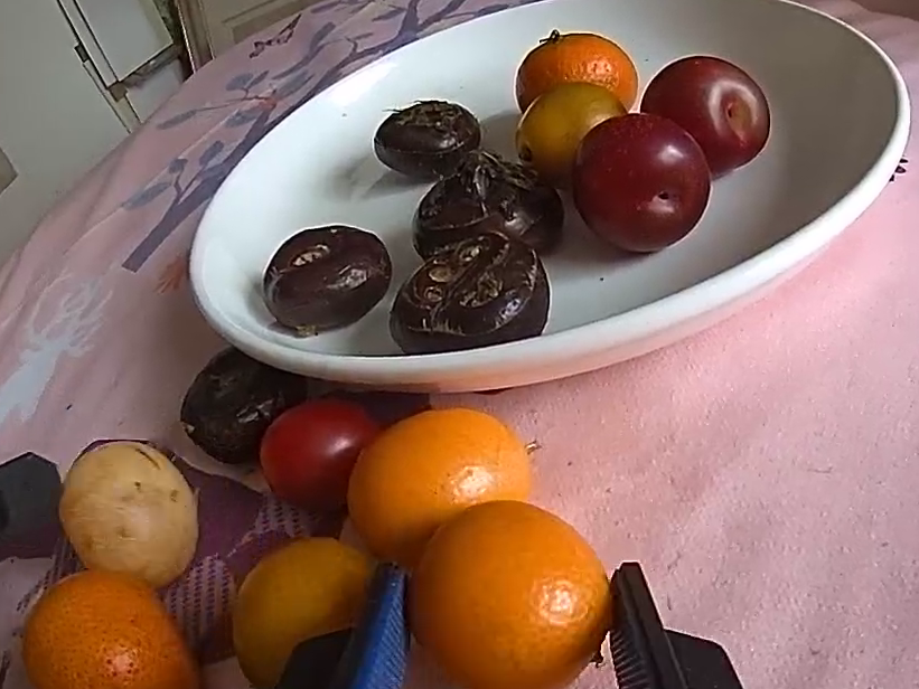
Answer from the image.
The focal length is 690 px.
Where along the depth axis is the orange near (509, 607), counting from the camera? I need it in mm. About 107 mm.
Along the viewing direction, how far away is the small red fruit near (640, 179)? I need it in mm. About 173 mm.
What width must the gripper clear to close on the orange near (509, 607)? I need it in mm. About 34 mm.
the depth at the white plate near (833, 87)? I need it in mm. About 206 mm.
